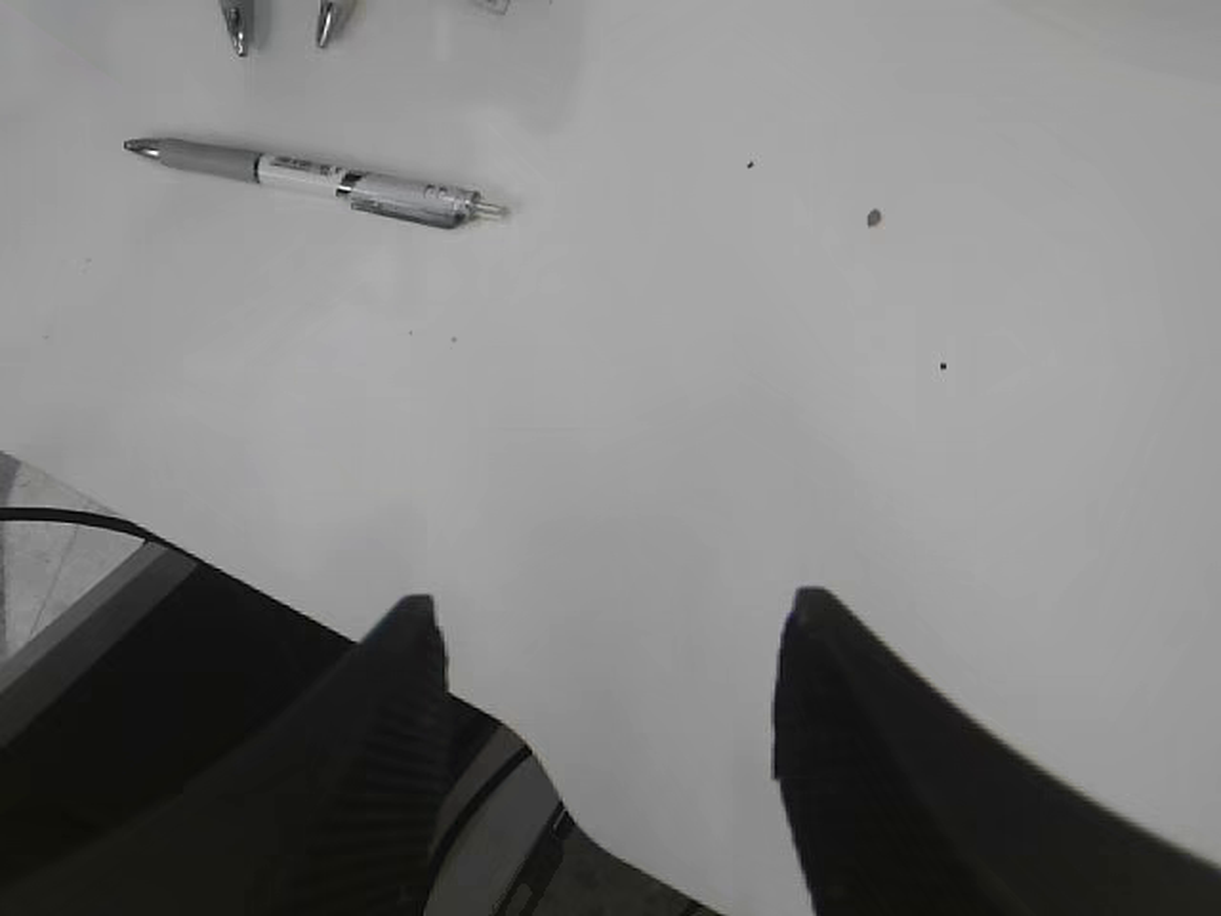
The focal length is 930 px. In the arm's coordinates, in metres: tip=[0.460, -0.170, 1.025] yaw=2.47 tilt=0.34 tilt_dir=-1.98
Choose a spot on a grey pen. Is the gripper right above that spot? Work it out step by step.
Grey pen: at (401, 199)
Spot straight below the gripper: (648, 430)
Offset right in the image ≈ -0.095 m
Offset up in the image ≈ 0.088 m
Image right, in the arm's axes = (cos(yaw), sin(yaw)) = (cos(2.47), sin(2.47)) = (-0.783, 0.622)
Image up, in the arm's axes = (-sin(yaw), cos(yaw)) = (-0.622, -0.783)
Move = offset right * image right + offset up * image up = -0.095 * (-0.783, 0.622) + 0.088 * (-0.622, -0.783) = (0.020, -0.128) m
Goal = tip + move = (0.460, -0.170) + (0.020, -0.128) = (0.480, -0.298) m
Length of the move = sqrt(0.020^2 + (-0.128)^2) = 0.130 m
Lined up (within 0.02 m)? 0.130 >= 0.02, so no
